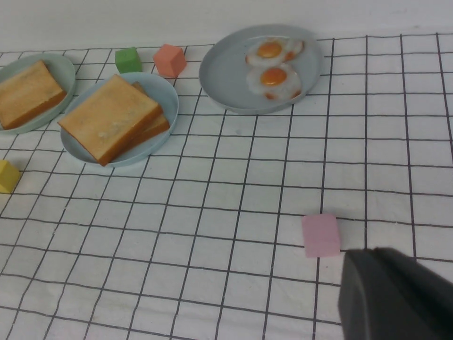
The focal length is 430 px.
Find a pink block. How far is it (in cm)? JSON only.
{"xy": [320, 235], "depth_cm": 44.4}
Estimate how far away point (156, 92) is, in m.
0.68
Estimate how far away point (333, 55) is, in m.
0.65
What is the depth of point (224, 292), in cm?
46.7
